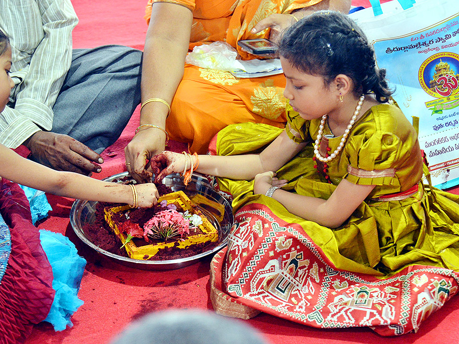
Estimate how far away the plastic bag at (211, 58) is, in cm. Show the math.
Opposite edges: (186, 56), (235, 61)
True size ≈ 27.5 cm
Size in pixels = √((235 − 186)² + (61 − 56)²) = 49 px
Focal length ≈ 510 px
Distance from the camera = focal length × true size / size in pixels = 510 × 27.5 / 49 = 286.2 cm
